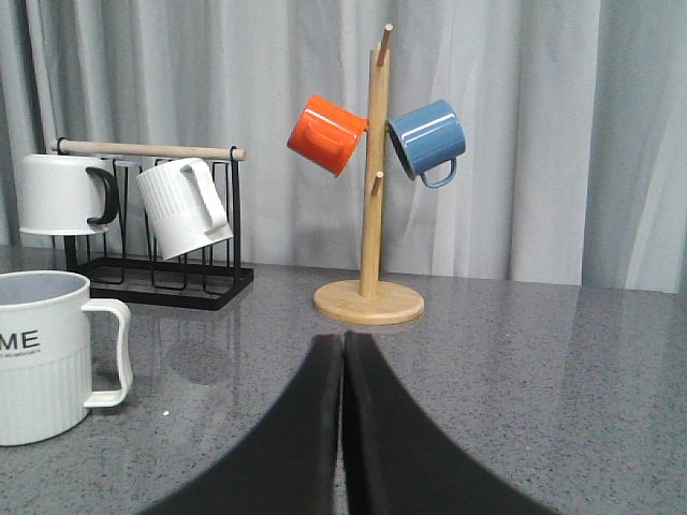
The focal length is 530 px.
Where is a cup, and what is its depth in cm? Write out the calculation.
Position in the image: (48, 355)
Endpoints: (66, 271), (66, 431)
Apparent span = 431 − 271 = 160 px
True span ≈ 11.0 cm
Depth = focal length × true span ÷ apparent span = 530 × 11.0 ÷ 160 = 36.4 cm
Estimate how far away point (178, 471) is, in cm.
32.2
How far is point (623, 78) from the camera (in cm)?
67.2
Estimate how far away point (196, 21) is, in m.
0.769
